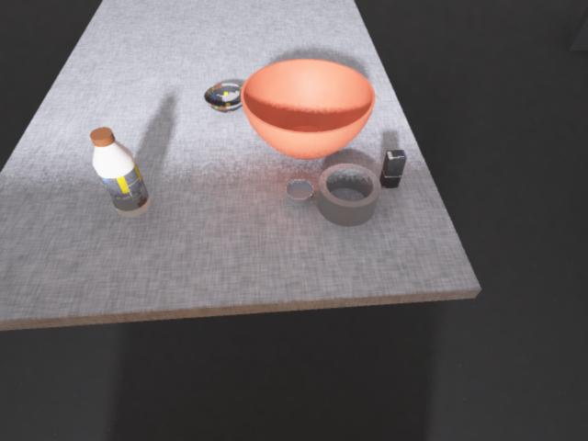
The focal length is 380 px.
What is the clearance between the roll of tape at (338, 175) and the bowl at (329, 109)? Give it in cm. 2.5 centimeters
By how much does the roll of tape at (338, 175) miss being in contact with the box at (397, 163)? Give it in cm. 2.6 centimeters
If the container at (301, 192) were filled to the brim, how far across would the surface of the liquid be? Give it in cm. 4.6 centimeters
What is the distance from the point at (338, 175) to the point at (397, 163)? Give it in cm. 9.8 centimeters
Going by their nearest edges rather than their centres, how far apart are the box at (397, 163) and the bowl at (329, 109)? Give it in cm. 5.5 centimeters
